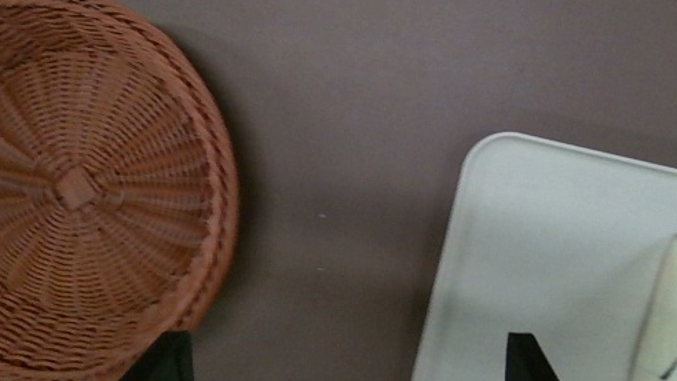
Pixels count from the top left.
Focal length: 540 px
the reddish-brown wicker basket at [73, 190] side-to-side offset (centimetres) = 24.1 left
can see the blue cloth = no
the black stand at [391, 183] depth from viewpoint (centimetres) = no black stand in view
